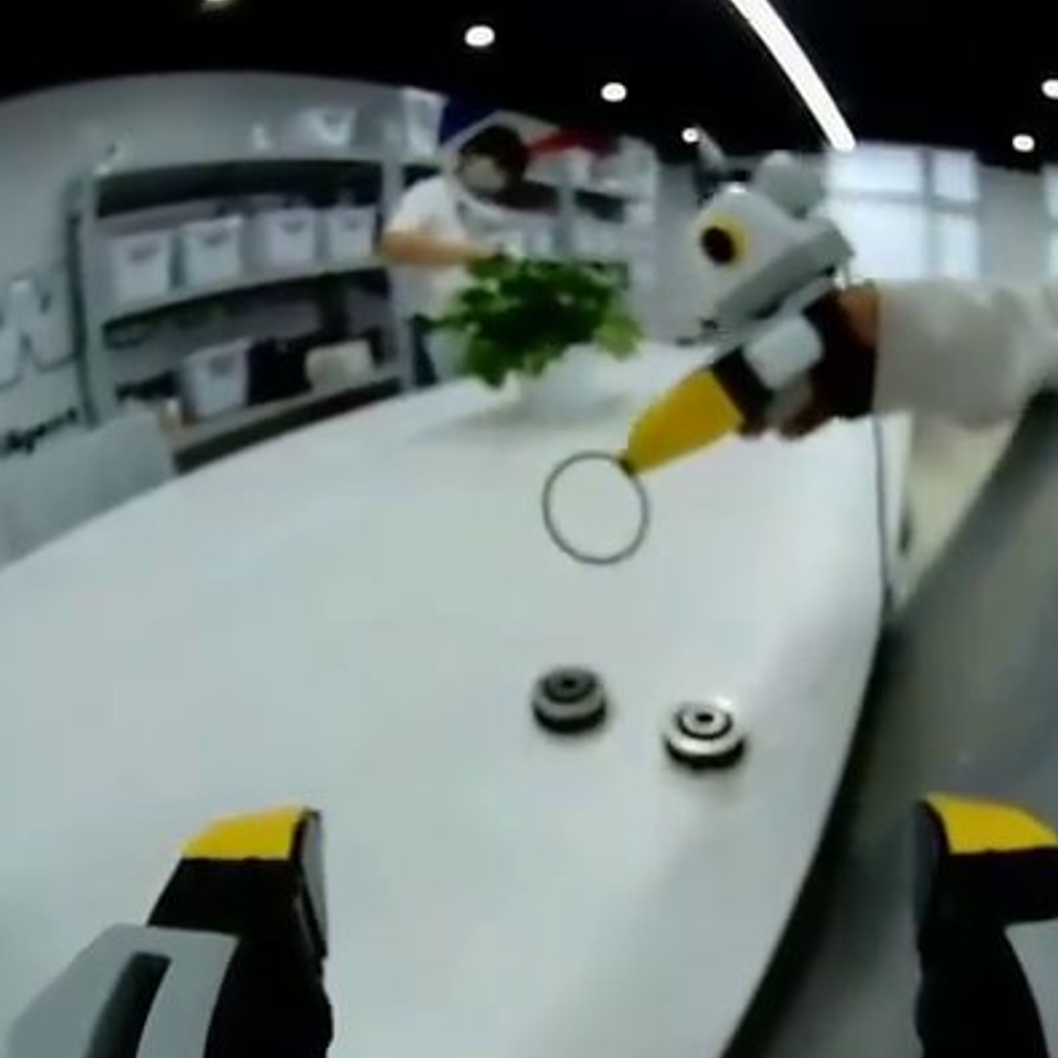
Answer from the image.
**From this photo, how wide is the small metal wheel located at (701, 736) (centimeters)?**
The true width of the small metal wheel located at (701, 736) is 4 cm.

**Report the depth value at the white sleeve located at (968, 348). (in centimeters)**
From the viewpoint of this photo, the white sleeve located at (968, 348) is 25 cm away.

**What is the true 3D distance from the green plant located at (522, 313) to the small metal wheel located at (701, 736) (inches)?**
A straight line from the green plant located at (522, 313) to the small metal wheel located at (701, 736) would be 31 in long.

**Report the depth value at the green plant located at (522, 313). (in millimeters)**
The z-distance from the camera to the green plant located at (522, 313) is 872 mm.

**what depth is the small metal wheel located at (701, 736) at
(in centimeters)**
In camera coordinates, the small metal wheel located at (701, 736) has a depth of 27 cm.

